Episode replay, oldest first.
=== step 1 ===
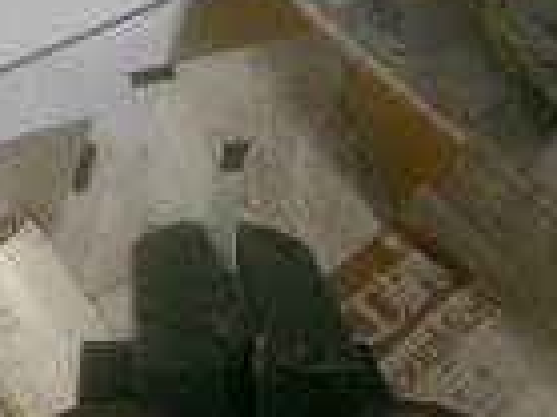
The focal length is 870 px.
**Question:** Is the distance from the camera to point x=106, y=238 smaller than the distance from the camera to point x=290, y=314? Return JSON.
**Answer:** {"value": false}

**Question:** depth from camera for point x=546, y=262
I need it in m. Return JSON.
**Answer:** {"value_m": 0.181}

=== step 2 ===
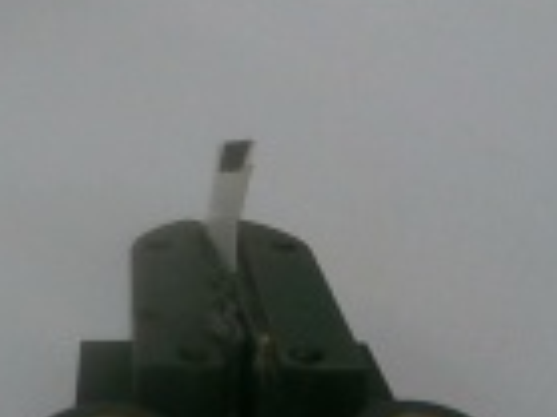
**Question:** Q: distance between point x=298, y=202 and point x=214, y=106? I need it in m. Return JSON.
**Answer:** {"value_m": 0.035}

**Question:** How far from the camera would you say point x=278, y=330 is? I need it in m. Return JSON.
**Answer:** {"value_m": 0.085}

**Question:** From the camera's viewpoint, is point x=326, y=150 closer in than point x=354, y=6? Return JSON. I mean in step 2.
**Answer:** {"value": true}

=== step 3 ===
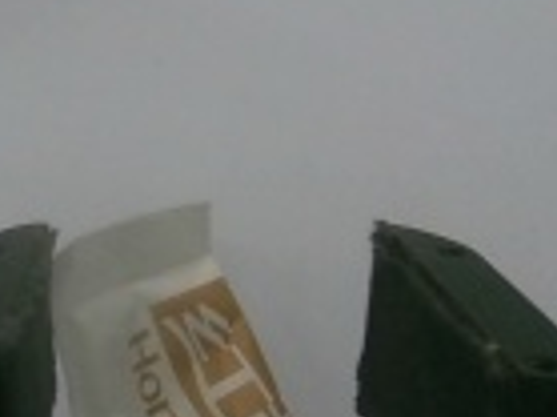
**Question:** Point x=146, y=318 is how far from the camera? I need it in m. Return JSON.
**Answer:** {"value_m": 0.109}

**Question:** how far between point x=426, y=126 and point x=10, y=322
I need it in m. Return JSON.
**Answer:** {"value_m": 0.146}

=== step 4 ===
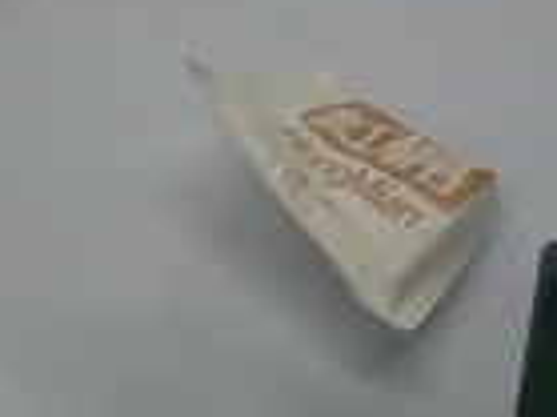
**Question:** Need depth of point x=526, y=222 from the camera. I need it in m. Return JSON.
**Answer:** {"value_m": 0.185}

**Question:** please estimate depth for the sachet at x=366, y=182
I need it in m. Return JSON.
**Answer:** {"value_m": 0.176}

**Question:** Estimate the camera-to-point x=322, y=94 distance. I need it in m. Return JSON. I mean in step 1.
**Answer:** {"value_m": 0.191}

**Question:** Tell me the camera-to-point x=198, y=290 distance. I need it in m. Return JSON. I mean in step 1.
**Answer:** {"value_m": 0.095}

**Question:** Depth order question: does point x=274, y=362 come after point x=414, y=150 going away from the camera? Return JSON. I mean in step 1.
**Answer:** {"value": false}

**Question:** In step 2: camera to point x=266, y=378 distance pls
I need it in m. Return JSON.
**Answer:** {"value_m": 0.080}

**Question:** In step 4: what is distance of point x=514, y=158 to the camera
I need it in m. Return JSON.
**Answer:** {"value_m": 0.196}

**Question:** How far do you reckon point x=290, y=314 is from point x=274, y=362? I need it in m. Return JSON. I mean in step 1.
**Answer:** {"value_m": 0.009}

